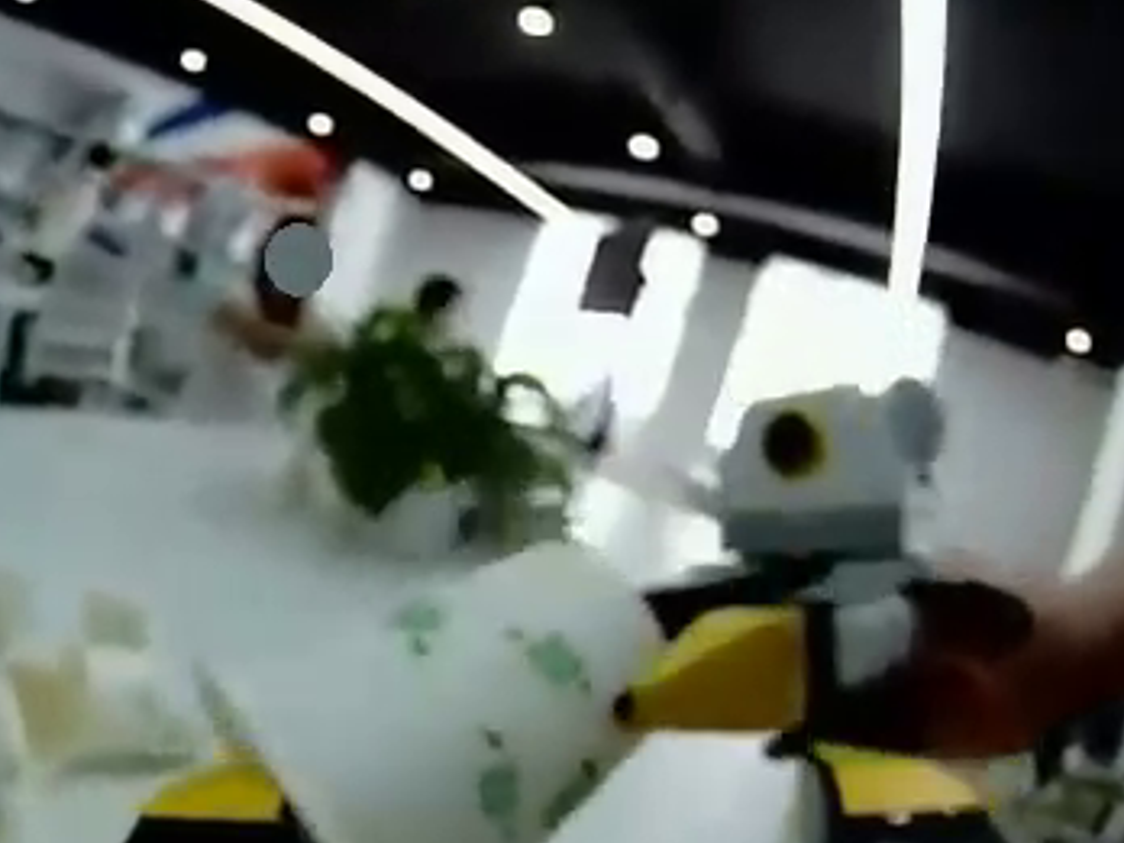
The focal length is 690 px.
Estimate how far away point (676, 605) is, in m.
0.224
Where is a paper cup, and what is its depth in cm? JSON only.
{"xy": [482, 676], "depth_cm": 12.3}
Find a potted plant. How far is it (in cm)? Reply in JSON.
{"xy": [453, 450], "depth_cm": 83.2}
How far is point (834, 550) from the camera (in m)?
0.230
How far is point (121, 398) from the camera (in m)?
2.536
